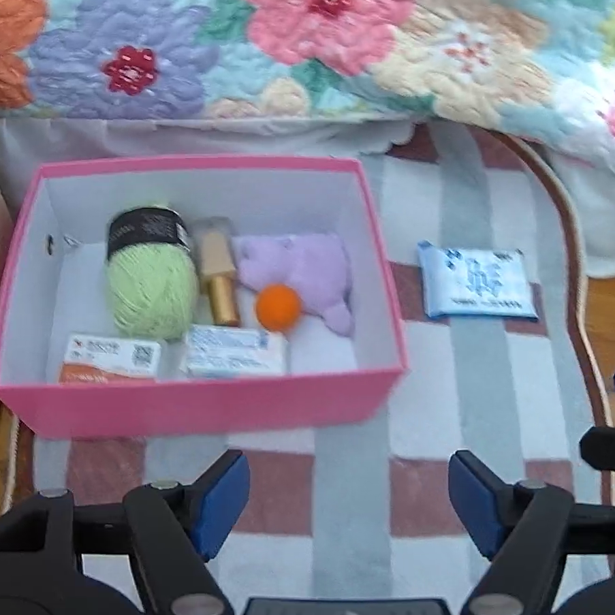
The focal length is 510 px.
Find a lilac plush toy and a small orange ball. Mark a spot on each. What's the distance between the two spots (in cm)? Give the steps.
Lilac plush toy: pixel (304, 266), depth ≈ 44.8 cm
Small orange ball: pixel (278, 307), depth ≈ 42.2 cm
Difference across the image ≈ 4.3 cm
Depth difference = 44.8 − 42.2 = 2.6 cm
Total distance = √(difference across the image² + depth difference²) = √(4.3² + 2.6²) = 5.0 cm
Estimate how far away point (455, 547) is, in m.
0.397
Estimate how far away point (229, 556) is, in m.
0.358
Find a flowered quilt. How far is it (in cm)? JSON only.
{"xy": [406, 24], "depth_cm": 38.8}
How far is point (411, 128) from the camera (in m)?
0.515
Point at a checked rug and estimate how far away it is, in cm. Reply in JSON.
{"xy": [359, 467], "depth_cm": 41.3}
